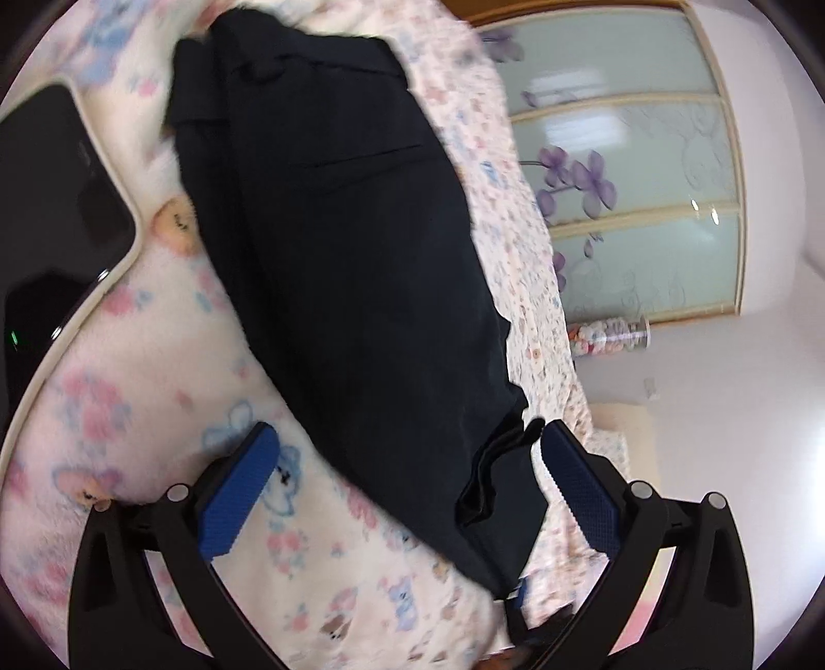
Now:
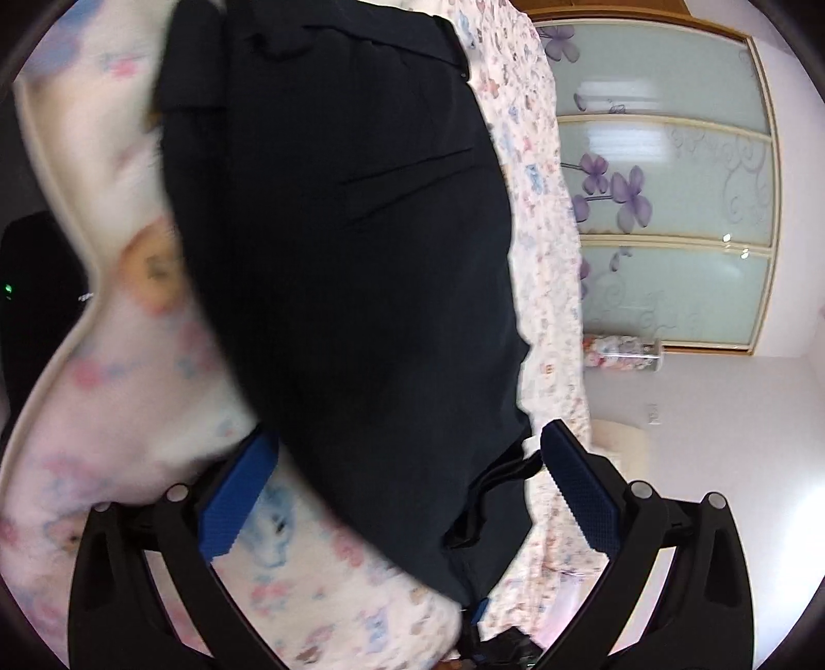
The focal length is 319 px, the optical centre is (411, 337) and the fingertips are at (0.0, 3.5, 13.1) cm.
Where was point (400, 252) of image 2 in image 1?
[367, 224]
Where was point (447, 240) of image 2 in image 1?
[406, 216]
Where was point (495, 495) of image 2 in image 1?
[501, 467]
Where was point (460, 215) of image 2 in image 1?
[415, 197]
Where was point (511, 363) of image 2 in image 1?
[490, 335]
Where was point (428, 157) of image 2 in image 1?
[383, 151]
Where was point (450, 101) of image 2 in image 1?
[395, 106]
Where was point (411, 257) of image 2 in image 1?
[376, 228]
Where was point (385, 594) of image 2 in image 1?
[406, 563]
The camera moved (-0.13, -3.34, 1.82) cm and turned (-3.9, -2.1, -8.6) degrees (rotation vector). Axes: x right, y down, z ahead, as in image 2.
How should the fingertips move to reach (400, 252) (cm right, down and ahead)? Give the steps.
Match in image 1: (367, 224)
Lens distortion: too large to triangulate
Depth by eye ≈ 11.5 cm
Right of the camera = (x - centre x) × depth / focal length = (400 - 411) × 11.5 / 319 = -0.4 cm
Down from the camera = (y - centre y) × depth / focal length = (252 - 337) × 11.5 / 319 = -3.1 cm
From the fingertips = (right, down, depth) - fingertips = (-0.4, -3.1, 11.5) - (0.0, 3.5, 13.1) = (-0.4, -6.6, -1.6) cm
Is that point where the fingertips would close? no
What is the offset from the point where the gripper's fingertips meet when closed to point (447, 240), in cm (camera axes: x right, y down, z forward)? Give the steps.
Match in image 1: (406, 216)
Lens distortion: too large to triangulate
Depth by eye ≈ 13.9 cm
Right of the camera ≈ 1.6 cm
Down from the camera ≈ -4.4 cm
From the fingertips = (right, down, depth) - fingertips = (1.6, -4.4, 13.9) - (0.0, 3.5, 13.1) = (1.6, -7.9, 0.8) cm
Is that point where the fingertips would close? no
